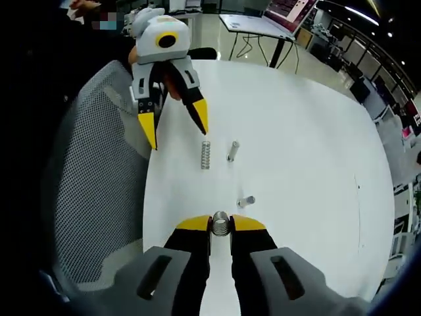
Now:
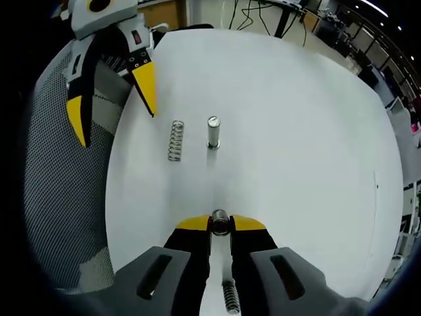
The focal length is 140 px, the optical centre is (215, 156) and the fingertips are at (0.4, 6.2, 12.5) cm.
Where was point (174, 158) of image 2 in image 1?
[205, 167]
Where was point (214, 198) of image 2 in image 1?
[231, 200]
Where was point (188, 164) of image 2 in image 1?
[214, 172]
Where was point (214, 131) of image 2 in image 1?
[234, 149]
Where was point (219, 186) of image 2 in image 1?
[235, 190]
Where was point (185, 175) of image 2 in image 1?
[213, 179]
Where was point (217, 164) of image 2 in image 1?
[234, 173]
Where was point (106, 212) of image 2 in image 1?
[144, 209]
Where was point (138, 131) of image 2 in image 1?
[175, 145]
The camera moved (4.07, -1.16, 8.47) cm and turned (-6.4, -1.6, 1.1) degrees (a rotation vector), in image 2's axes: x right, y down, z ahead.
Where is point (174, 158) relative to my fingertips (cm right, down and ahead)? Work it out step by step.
In image 1: (205, 167)
Lens distortion: small
With the camera's turn undone = (205, 167) rotated by (6.4, 1.6, -1.1) degrees = (209, 151)
Shift in x = 209 - 174 = 35 px
Pixels from centre = 209 - 215 = -6 px
Depth = (focal length * move right - pixels from centre * move ahead) / shift = (140 * 4.07 - (-6) * 8.47) / 35 = (569.8 - (-50.82)) / 35 = 620.62 / 35 = 17.7 cm
Right of the camera = (x - centre x) * depth / focal length = (174 - 215) * 17.7 / 140 = -5.2 cm
Down from the camera = (y - centre y) * depth / focal length = (158 - 156) * 17.7 / 140 = 0.3 cm
Offset = (right, down, depth) - fingertips = (-5.2, 0.3, 17.7) - (0.4, 6.2, 12.5) = (-5.6, -5.9, 5.2) cm
Would the fingertips close on that exact spot? no
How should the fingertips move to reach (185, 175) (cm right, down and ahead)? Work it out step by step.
In image 1: (213, 179)
Lens distortion: small
With the camera's turn undone = (213, 179) rotated by (6.4, 1.6, -1.1) degrees = (217, 163)
Shift in x = 217 - 185 = 32 px
Pixels from centre = 217 - 215 = 2 px
Depth = (focal length * move right - pixels from centre * move ahead) / shift = (140 * 4.07 - 2 * 8.47) / 32 = (569.8 - 16.94) / 32 = 552.86 / 32 = 17.3 cm
Right of the camera = (x - centre x) * depth / focal length = (185 - 215) * 17.3 / 140 = -3.7 cm
Down from the camera = (y - centre y) * depth / focal length = (175 - 156) * 17.3 / 140 = 2.3 cm
Offset = (right, down, depth) - fingertips = (-3.7, 2.3, 17.3) - (0.4, 6.2, 12.5) = (-4.1, -3.9, 4.8) cm
Would the fingertips close on that exact spot? no
